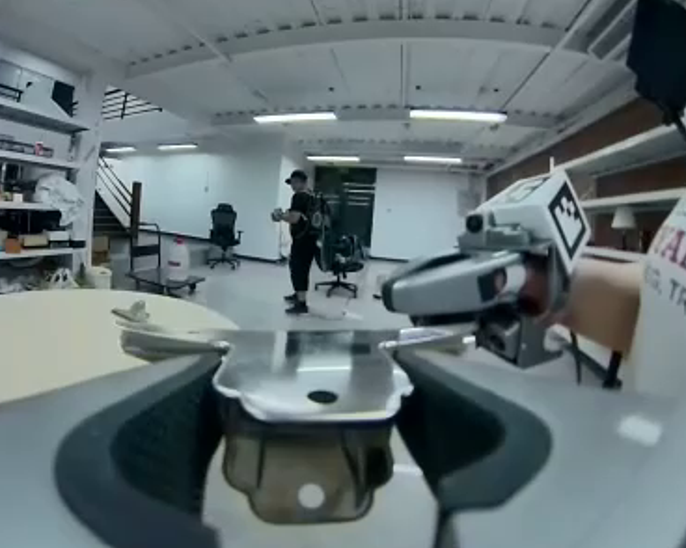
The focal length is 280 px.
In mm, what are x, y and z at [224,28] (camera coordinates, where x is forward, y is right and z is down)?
(1674, -965, -2063)

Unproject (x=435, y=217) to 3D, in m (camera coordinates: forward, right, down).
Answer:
(4.703, 1.591, -0.931)

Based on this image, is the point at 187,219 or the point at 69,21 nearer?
the point at 69,21

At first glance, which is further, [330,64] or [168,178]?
[168,178]

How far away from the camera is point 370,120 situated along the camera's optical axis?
3390 millimetres

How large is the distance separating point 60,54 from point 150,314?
305.3 centimetres

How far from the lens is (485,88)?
2583 millimetres

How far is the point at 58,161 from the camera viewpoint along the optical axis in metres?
1.506

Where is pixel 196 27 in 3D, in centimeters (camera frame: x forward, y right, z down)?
(157.6, -119.1, -204.6)

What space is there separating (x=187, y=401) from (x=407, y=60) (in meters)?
3.005

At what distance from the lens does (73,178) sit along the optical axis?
1.795 metres

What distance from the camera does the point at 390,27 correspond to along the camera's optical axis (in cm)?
165.4

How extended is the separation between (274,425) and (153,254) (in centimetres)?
350.1

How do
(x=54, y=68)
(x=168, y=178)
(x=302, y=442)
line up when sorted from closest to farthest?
(x=302, y=442) < (x=54, y=68) < (x=168, y=178)

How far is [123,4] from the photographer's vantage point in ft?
3.643

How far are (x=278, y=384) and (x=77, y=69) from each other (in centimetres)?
374.1

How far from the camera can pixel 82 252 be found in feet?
6.281

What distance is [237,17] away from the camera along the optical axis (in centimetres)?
155.3

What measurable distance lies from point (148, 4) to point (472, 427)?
2.757 meters

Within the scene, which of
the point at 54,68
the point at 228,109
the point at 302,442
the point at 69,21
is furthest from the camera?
the point at 228,109

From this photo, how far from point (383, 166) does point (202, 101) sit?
3093 millimetres

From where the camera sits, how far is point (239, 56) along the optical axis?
193.7cm
